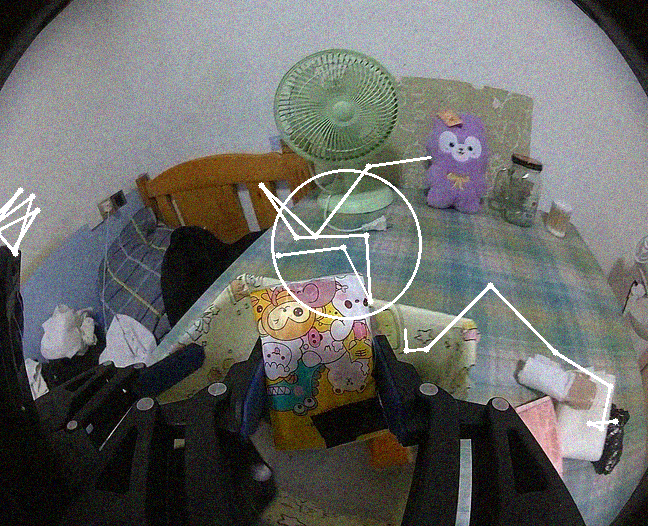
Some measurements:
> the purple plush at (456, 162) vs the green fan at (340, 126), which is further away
purple plush
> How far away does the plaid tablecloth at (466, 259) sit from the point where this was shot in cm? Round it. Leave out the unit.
34
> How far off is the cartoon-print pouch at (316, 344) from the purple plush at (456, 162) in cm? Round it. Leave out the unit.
48
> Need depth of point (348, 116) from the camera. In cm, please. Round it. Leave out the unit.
33
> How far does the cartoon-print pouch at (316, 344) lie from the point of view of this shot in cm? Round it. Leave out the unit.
10
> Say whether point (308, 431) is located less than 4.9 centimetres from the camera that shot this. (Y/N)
N.
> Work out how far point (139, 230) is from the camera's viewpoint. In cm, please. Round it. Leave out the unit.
91
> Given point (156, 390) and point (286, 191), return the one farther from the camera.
point (286, 191)
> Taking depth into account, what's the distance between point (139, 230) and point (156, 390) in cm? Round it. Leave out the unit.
113
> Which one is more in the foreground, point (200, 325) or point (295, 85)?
point (200, 325)
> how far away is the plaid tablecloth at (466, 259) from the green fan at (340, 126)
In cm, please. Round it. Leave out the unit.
29
